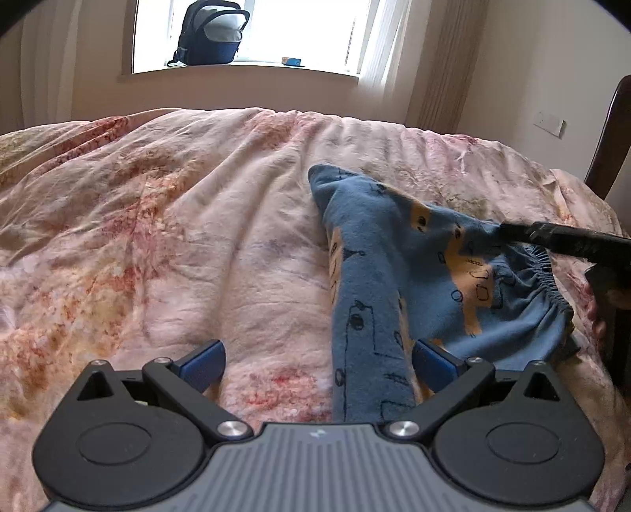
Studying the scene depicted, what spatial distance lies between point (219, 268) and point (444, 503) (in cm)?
18.0

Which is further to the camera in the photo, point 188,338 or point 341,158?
point 341,158

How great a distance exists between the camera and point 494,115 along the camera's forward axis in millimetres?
1197

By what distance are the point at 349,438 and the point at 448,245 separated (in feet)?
0.620

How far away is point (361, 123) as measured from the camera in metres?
0.419

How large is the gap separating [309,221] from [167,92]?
5.027 feet

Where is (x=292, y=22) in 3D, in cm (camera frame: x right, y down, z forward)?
(-20.1, -182.7, 157.2)

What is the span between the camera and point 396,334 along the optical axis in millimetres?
143

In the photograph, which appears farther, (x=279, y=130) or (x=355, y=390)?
(x=279, y=130)

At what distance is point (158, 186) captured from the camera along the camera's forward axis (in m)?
0.235

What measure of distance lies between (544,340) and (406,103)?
5.253 ft

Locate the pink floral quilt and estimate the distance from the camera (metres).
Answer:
(158,236), 0.194 metres

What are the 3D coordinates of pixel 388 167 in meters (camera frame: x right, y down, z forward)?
(0.084, -0.126, 0.336)

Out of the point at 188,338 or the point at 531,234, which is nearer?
the point at 188,338

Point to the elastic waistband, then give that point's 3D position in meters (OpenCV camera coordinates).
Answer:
(552, 284), at (0.195, 0.011, 0.189)

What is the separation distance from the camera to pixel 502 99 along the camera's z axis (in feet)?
3.660

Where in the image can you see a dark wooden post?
(607,133)

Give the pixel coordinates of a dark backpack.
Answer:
(210, 35)

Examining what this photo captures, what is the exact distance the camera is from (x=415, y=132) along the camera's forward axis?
45.1 cm

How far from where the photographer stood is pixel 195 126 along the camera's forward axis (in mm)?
320

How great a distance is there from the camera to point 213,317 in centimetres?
15.8
